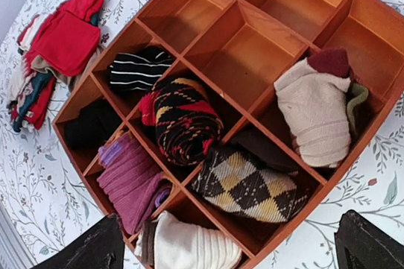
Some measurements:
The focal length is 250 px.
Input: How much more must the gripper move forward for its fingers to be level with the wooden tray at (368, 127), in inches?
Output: 3.9in
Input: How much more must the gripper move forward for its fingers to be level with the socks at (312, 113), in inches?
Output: 4.1in
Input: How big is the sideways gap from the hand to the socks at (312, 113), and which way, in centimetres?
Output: right by 6.4cm
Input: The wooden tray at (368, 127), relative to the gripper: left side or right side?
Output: right
